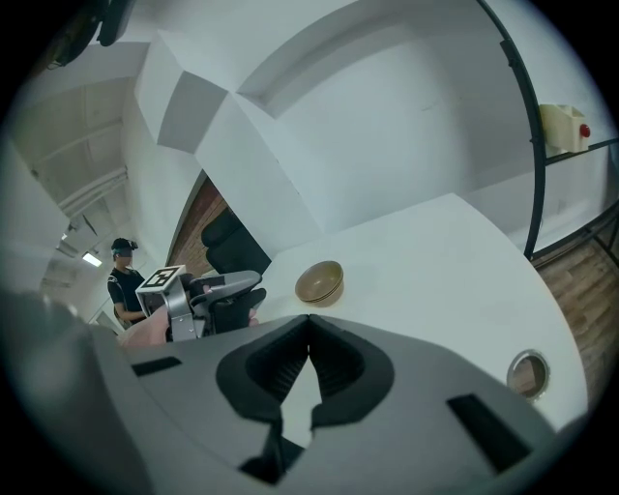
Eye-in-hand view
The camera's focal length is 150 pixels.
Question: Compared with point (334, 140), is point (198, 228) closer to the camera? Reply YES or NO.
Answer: NO

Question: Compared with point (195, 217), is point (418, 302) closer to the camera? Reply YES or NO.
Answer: YES

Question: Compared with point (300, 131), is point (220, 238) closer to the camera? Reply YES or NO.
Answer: NO

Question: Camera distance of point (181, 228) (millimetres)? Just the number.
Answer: 1388

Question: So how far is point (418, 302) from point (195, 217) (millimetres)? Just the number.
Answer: 1635

